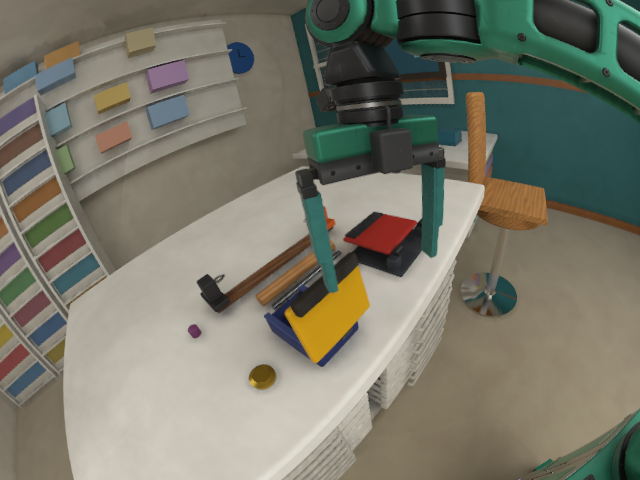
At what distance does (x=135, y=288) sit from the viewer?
0.815 metres

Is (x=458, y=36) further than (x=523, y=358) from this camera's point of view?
No

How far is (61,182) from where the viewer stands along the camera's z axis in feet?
4.231

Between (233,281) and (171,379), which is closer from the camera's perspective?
(171,379)

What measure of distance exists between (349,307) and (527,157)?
3.093m

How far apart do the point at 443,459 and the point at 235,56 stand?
436.7 centimetres

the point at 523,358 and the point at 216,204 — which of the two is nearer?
the point at 523,358

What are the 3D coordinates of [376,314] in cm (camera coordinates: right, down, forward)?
(12.4, 16.3, 53.1)

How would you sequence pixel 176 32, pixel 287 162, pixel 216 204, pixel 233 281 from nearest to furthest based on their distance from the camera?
pixel 233 281 → pixel 176 32 → pixel 216 204 → pixel 287 162

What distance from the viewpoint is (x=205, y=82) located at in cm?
237.7

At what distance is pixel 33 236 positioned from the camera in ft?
3.835

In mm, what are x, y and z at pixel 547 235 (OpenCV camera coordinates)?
(2241, -44, 1794)

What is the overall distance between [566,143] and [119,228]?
5.152 metres

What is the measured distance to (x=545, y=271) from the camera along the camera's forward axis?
146.8cm

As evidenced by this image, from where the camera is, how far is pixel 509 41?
90 millimetres

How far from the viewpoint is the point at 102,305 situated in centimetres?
75.2

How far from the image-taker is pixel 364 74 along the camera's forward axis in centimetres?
17.2

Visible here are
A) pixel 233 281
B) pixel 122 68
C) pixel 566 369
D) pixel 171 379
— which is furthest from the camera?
pixel 122 68

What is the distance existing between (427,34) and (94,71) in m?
3.097

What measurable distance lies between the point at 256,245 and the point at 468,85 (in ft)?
9.697

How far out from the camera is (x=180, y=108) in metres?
2.123

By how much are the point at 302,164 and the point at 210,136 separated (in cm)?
181.7

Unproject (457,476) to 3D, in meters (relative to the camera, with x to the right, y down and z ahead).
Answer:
(0.606, 1.041, 0.648)
